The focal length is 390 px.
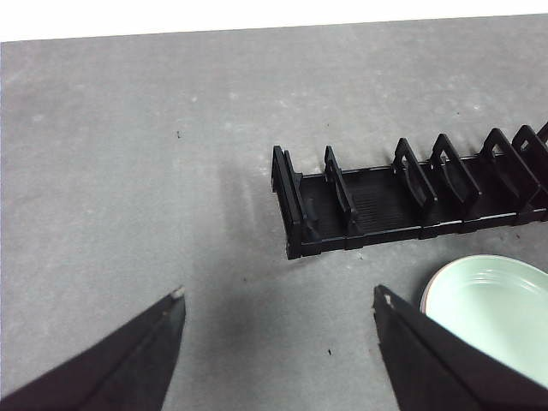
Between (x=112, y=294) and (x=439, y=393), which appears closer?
(x=439, y=393)

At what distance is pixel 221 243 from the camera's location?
18.87 inches

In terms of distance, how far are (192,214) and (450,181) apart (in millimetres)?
345

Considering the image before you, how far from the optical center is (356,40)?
2.471 feet

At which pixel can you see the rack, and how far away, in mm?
(412, 201), 505 mm

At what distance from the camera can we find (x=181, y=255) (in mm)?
467

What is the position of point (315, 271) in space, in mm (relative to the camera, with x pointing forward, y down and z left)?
(462, 78, -42)

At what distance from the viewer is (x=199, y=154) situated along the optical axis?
564 mm

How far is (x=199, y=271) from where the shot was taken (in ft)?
1.49

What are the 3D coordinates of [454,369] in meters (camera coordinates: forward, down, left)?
(0.076, 0.032, -0.034)

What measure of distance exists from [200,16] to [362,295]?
588 millimetres

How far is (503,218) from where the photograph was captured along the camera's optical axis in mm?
496

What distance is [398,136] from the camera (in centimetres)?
60.4

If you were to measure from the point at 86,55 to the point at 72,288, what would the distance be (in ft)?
1.48

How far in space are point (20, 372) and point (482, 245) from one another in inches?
21.13

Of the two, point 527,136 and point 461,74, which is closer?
point 527,136

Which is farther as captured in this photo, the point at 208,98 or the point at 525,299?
the point at 208,98

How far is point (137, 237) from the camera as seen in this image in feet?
1.57
